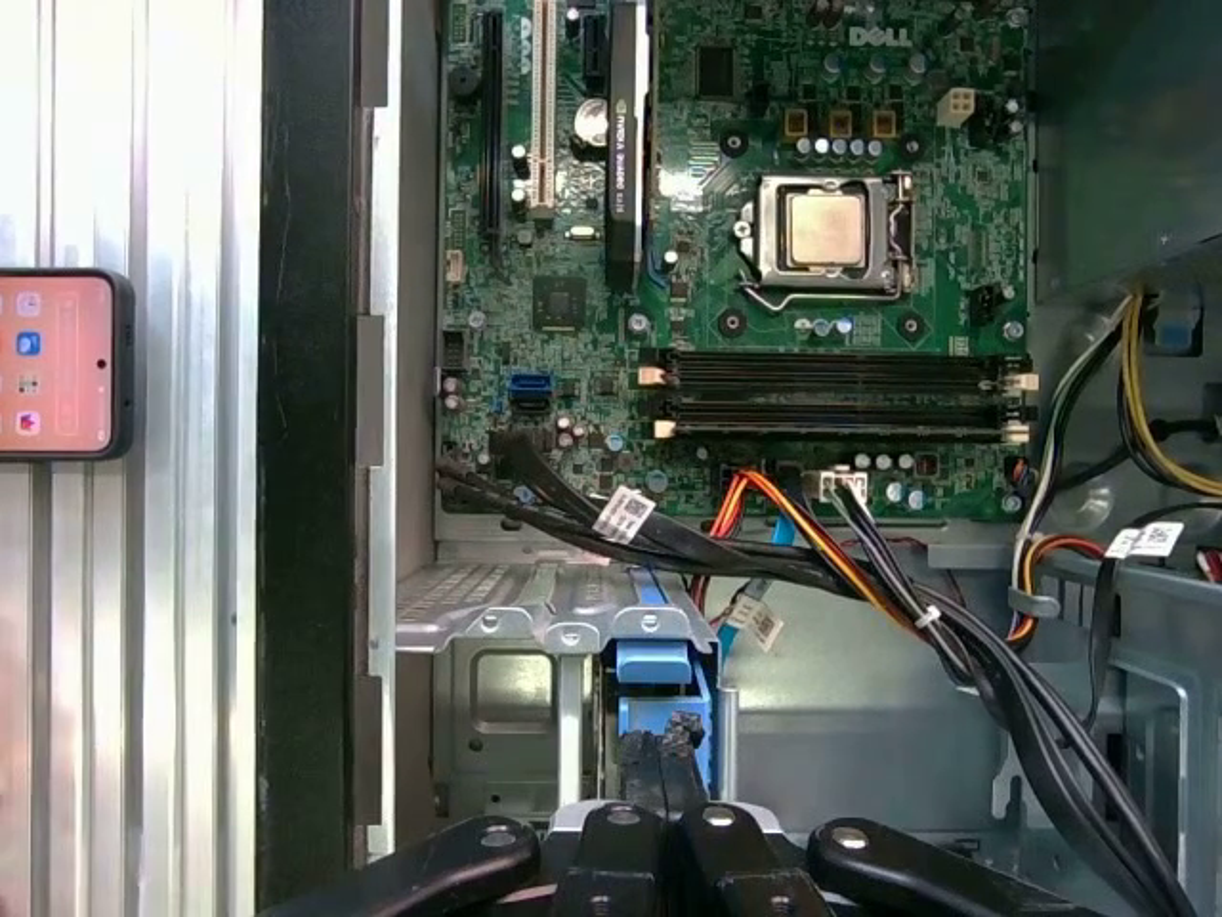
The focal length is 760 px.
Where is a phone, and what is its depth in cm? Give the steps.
Pixel: (58, 363)
Edge pixels: (67, 268), (67, 459)
Span in the image = 459 − 268 = 191 px
Actual span ≈ 7.9 cm
Distance from the camera = focal length × actual span / span in the image = 760 × 7.9 / 191 = 31.4 cm
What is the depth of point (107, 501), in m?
0.32
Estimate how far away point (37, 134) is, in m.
0.32
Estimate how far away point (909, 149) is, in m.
0.31
